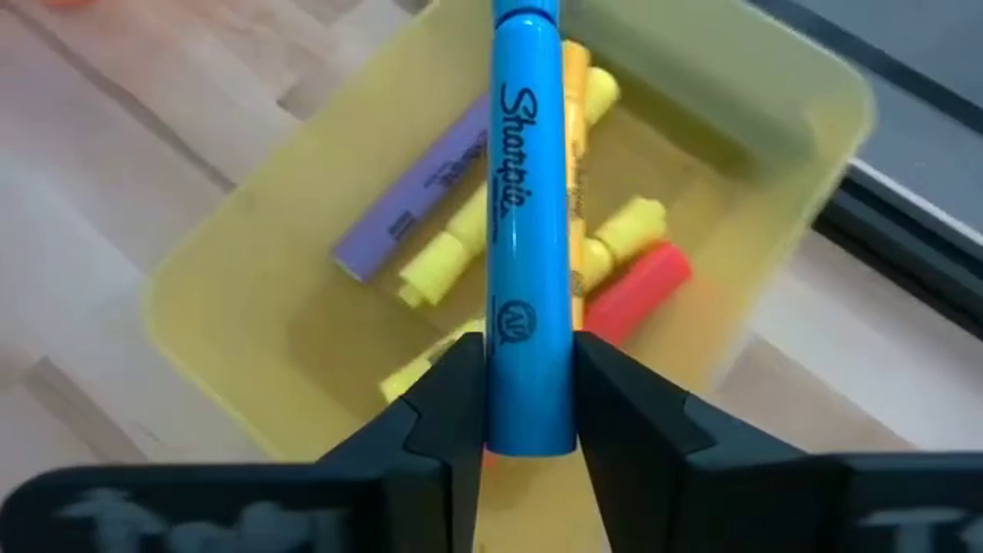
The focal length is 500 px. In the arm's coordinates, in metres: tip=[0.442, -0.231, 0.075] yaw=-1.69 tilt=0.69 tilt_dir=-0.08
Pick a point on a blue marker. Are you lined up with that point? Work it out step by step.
Blue marker: pixel (530, 231)
Where the gripper would land if it went straight down: (537, 357)
Offset right in the picture ≈ -0.002 m
Offset up in the picture ≈ 0.022 m
Picture right, in the arm's axes = (cos(yaw), sin(yaw)) = (cos(-1.69), sin(-1.69)) = (-0.119, -0.993)
Picture up, in the arm's axes = (-sin(yaw), cos(yaw)) = (0.993, -0.119)
Move = offset right × picture right + offset up × picture up = -0.002 × (-0.119, -0.993) + 0.022 × (0.993, -0.119) = (0.022, -0.001) m
Target = tip + move = (0.442, -0.231) + (0.022, -0.001) = (0.464, -0.232) m
Distance to move = √(0.022² + (-0.001)²) = 0.022 m
Lined up (within 0.02 m)? 0.022 ≥ 0.02, so no
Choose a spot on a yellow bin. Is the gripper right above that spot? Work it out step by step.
Yellow bin: pixel (232, 292)
Where the gripper would land if it went straight down: (537, 357)
Offset right in the picture ≈ -0.111 m
Offset up in the picture ≈ 0.036 m
Picture right, in the arm's axes = (cos(yaw), sin(yaw)) = (cos(-1.69), sin(-1.69)) = (-0.119, -0.993)
Picture up, in the arm's axes = (-sin(yaw), cos(yaw)) = (0.993, -0.119)
Move = offset right × picture right + offset up × picture up = -0.111 × (-0.119, -0.993) + 0.036 × (0.993, -0.119) = (0.049, 0.106) m
Target = tip + move = (0.442, -0.231) + (0.049, 0.106) = (0.491, -0.125) m
Distance to move = √(0.049² + 0.106²) = 0.117 m
Lined up (within 0.02 m)? 0.117 ≥ 0.02, so no
